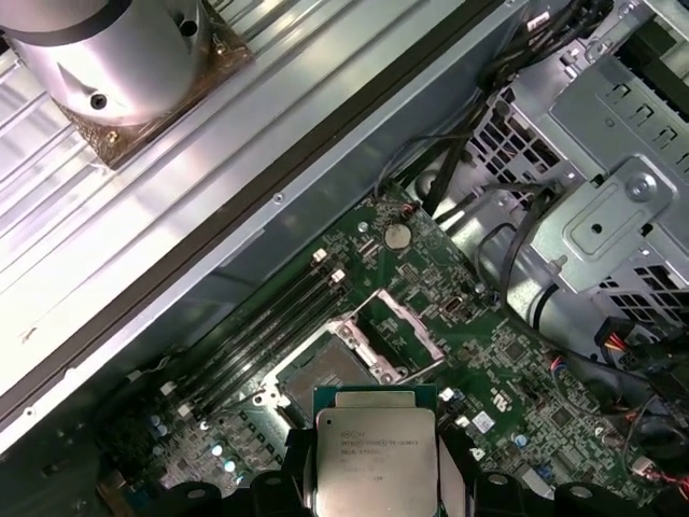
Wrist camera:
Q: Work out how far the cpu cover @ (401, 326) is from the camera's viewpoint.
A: About 12.7 inches
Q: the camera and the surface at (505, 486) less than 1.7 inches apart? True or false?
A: False
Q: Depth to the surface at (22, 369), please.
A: About 13.8 inches
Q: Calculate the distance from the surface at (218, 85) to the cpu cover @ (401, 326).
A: About 10.2 inches
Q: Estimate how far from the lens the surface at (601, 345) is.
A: About 11.4 inches
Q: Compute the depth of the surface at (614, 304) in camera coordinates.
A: About 12.9 inches
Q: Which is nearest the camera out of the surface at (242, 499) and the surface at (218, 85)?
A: The surface at (242, 499)
